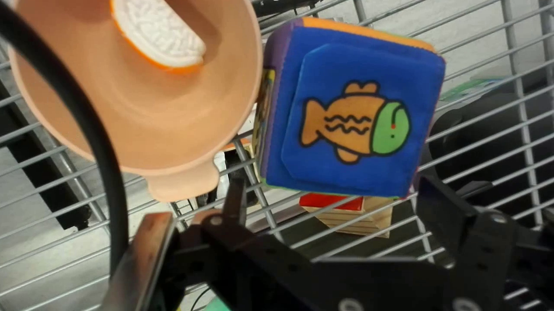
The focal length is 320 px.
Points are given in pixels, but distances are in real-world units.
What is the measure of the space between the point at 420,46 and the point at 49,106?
185 mm

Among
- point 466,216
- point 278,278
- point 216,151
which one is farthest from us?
point 216,151

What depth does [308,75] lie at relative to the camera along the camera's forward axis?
0.139 m

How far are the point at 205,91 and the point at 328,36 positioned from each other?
10.2 centimetres

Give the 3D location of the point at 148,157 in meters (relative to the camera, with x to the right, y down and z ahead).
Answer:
(-0.073, 0.001, 0.180)

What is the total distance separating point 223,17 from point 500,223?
171 millimetres

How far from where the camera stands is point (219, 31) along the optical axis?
0.651 feet

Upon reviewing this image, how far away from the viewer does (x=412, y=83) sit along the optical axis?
0.146 m

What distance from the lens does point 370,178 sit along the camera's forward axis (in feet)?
0.510

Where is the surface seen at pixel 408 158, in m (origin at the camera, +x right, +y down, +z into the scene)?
(0.064, 0.001, 0.155)

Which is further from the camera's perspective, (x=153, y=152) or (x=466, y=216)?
(x=153, y=152)

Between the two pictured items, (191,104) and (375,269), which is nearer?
(375,269)

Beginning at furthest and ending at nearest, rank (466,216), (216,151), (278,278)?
1. (216,151)
2. (466,216)
3. (278,278)

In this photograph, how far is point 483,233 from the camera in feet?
0.336

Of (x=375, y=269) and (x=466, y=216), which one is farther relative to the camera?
(x=466, y=216)

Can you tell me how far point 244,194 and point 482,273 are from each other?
8.6cm

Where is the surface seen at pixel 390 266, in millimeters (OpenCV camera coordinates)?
(33, 32, 92)

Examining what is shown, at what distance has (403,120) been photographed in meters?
0.150

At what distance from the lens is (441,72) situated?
147mm

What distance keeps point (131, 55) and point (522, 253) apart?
0.727ft

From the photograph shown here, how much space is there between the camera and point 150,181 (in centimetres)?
17.4

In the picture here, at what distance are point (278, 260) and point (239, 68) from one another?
0.458 feet

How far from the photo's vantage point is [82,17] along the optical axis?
0.179m
